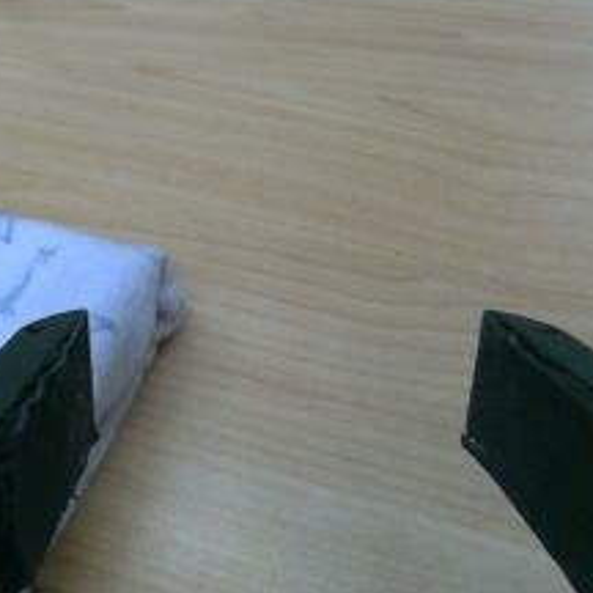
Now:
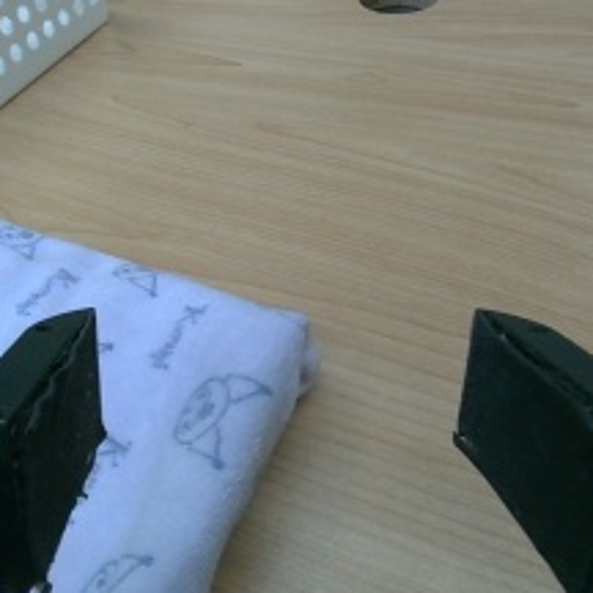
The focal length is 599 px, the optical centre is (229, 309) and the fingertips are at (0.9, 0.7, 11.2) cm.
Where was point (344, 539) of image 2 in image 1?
[208, 480]
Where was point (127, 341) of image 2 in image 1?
out of view
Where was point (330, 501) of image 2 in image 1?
[196, 442]
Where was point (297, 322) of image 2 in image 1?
[151, 256]
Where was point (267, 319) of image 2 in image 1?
[119, 255]
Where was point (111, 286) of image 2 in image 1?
out of view
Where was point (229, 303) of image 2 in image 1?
[82, 242]
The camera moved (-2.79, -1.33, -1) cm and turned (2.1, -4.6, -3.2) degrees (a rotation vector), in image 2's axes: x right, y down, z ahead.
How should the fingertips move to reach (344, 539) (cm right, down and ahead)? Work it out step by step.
Same point in image 1: (208, 480)
Lens distortion: small
With the camera's turn undone = (208, 480) rotated by (-2.1, 4.6, 3.2) degrees = (246, 504)
Shift in x = 246 - 344 = -98 px
Pixels from centre = 246 - 229 = 17 px
Depth = (focal length · move right - pixels from centre · move ahead) / shift = (599 · (-2.79) - 17 · (-1)) / (-98) = (-1671.21 - (-17)) / (-98) = -1654.21 / (-98) = 16.9 cm
Right of the camera = (x - centre x) · depth / focal length = (344 - 229) · 16.9 / 599 = 3.2 cm
Down from the camera = (y - centre y) · depth / focal length = (539 - 309) · 16.9 / 599 = 6.5 cm
Offset = (right, down, depth) - fingertips = (3.2, 6.5, 16.9) - (0.9, 0.7, 11.2) = (2.3, 5.8, 5.7) cm
Between the fingers? no
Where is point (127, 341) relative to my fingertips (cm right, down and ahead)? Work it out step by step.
Same point in image 1: out of view, so can't triangulate
Depth by eye ≈ 19.0 cm
Right of the camera = (x - centre x) · depth / focal length = (127 - 229) · 19.0 / 599 = -3.2 cm
Down from the camera = (y - centre y) · depth / focal length = (341 - 309) · 19.0 / 599 = 1.0 cm
Offset = (right, down, depth) - fingertips = (-3.2, 1.0, 19.0) - (0.9, 0.7, 11.2) = (-4.1, 0.3, 7.8) cm
Between the fingers? no
